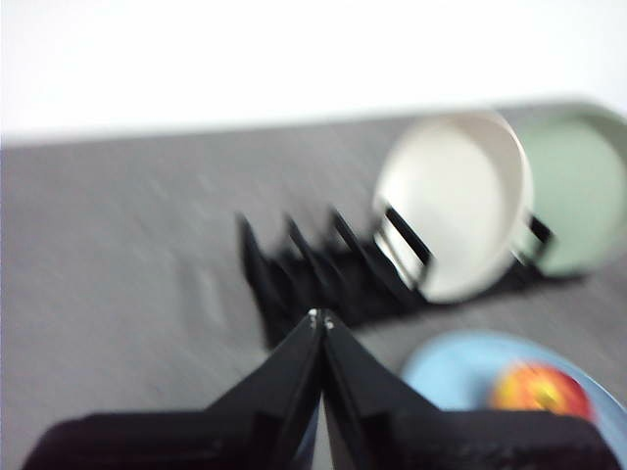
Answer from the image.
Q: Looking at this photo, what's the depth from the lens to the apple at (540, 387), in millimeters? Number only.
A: 346
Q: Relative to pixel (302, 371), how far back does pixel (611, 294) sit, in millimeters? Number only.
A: 438
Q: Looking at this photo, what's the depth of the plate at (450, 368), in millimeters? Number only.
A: 417
